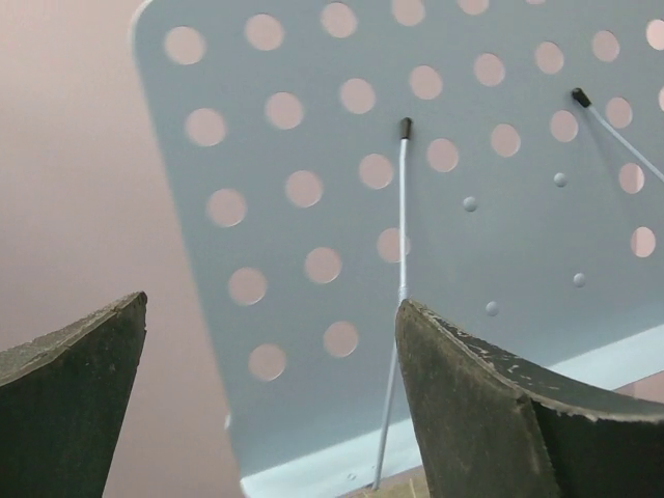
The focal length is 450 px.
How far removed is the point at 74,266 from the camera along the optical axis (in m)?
0.609

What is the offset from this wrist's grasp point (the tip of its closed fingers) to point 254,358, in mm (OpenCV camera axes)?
(-21, 40, 90)

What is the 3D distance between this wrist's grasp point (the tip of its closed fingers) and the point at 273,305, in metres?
0.093

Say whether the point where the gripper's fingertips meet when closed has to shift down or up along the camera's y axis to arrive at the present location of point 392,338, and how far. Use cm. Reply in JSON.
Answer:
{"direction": "down", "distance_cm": 3.3}

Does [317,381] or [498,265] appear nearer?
[317,381]

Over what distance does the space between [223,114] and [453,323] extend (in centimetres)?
17.7

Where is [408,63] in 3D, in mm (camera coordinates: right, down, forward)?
(43, -105, 259)

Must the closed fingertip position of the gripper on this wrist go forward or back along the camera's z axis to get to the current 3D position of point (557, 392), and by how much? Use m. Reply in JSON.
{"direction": "back", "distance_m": 0.072}

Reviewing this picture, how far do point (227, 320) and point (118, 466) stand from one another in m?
0.616

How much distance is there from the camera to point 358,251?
253 mm

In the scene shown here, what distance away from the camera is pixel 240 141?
0.230 m

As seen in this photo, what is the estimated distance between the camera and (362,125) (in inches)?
9.90

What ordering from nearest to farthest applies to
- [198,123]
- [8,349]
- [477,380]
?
[477,380]
[198,123]
[8,349]

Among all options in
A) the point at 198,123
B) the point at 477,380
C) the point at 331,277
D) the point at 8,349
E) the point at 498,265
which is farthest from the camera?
the point at 8,349

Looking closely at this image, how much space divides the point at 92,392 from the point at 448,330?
0.089 metres

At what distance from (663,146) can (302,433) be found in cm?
29.5

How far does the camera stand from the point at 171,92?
219 millimetres

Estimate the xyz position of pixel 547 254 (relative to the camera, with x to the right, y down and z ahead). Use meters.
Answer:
(0.132, 0.004, 0.290)

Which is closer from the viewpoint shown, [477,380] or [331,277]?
[477,380]

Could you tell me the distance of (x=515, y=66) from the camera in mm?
280

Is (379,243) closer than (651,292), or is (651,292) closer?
(379,243)

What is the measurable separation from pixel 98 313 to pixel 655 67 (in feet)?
1.181

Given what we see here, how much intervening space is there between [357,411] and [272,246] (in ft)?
0.349

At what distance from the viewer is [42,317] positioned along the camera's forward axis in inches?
24.04

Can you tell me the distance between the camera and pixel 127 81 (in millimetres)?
581

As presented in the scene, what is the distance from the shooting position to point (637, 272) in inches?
12.25

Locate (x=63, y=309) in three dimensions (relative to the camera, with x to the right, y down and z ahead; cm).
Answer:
(-39.3, 8.9, 61.7)
